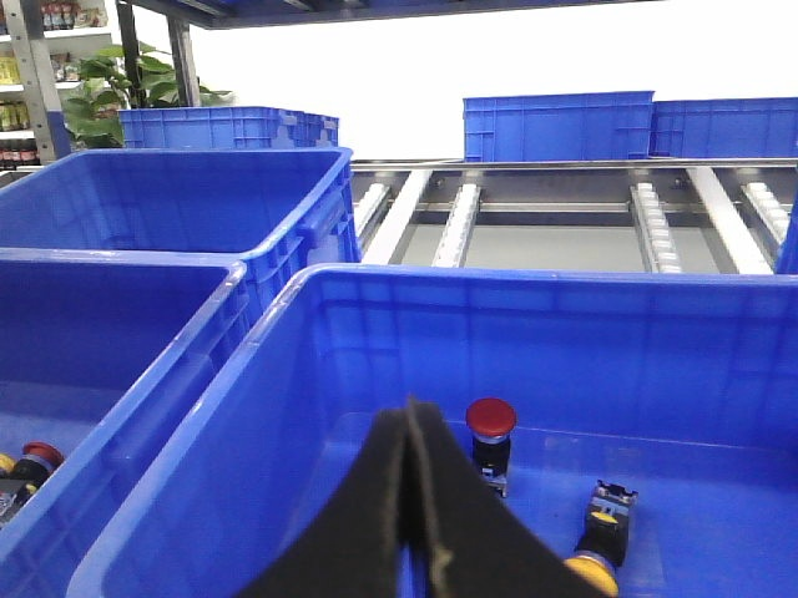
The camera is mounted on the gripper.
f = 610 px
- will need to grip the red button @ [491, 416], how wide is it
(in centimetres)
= 3.8
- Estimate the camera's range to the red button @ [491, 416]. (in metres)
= 0.471
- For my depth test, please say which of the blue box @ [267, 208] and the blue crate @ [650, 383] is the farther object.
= blue box
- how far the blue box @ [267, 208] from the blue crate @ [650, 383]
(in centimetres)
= 57.0
